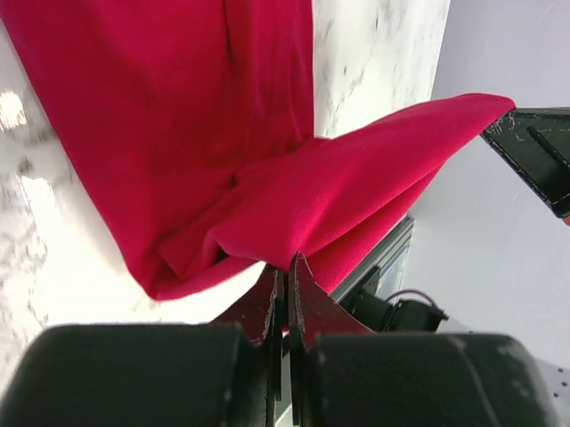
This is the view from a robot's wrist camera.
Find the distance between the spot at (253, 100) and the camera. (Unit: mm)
250 mm

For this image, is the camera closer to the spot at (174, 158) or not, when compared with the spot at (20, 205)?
no

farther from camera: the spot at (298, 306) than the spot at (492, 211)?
no

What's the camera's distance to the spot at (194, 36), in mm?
205 mm

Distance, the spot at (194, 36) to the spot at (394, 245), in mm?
626 mm

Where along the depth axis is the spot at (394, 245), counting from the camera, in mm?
739 mm

